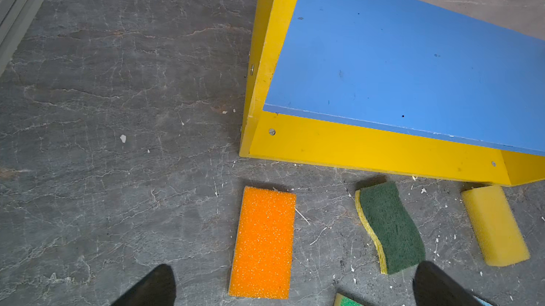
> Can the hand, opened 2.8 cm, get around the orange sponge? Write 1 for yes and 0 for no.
0
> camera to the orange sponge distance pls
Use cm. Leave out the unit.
29.7
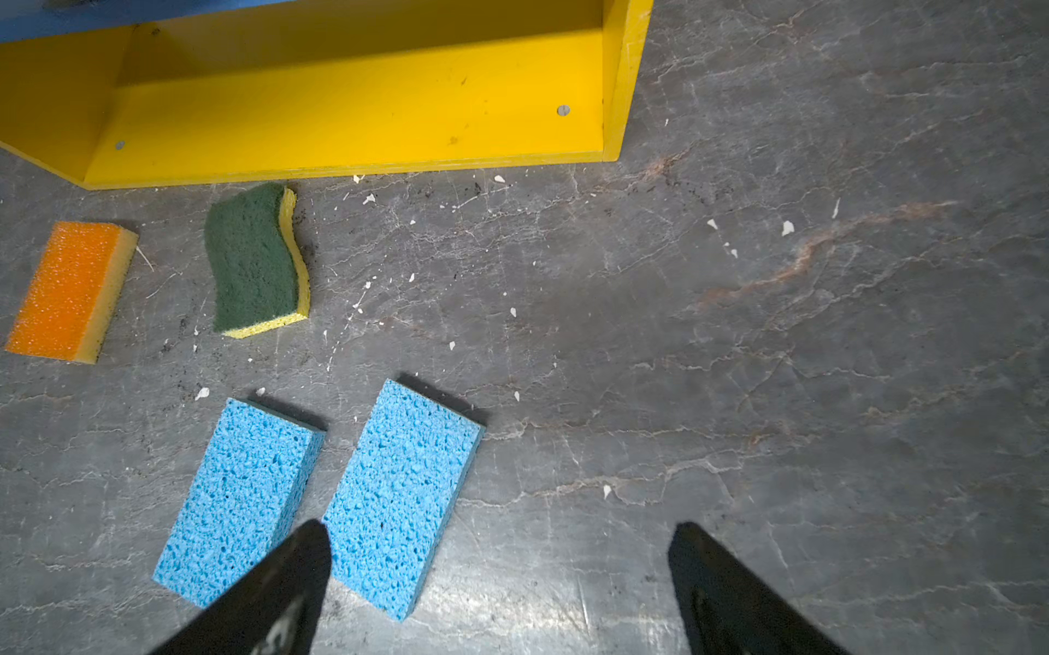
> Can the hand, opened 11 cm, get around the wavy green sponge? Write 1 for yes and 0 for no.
1
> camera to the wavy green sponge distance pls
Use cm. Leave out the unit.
28.6
